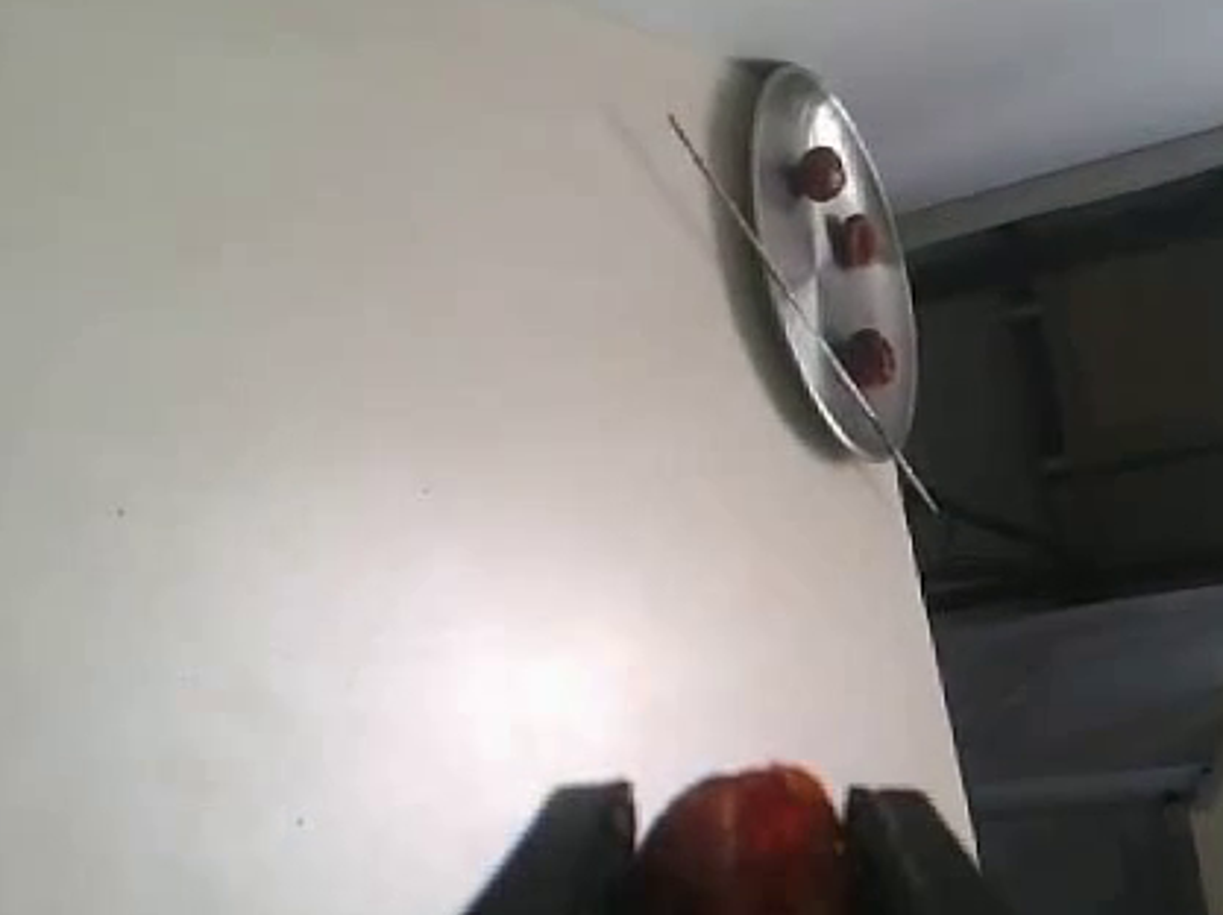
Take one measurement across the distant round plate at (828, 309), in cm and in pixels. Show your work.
True size ≈ 20.3 cm
Edges: (762, 88), (905, 445)
Size in the image = √((905 − 762)² + (445 − 88)²) = 385 px
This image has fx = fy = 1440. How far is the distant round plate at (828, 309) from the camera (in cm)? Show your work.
Depth = focal length × true size / size in the image = 1440 × 20.3 / 385 = 75.9 cm
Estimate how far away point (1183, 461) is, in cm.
333.8
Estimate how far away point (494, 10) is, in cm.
49.9
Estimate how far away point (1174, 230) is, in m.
2.31
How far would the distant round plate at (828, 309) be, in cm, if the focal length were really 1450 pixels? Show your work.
Depth = focal length × true size / size in the image = 1450 × 20.3 / 385 = 76.5 cm
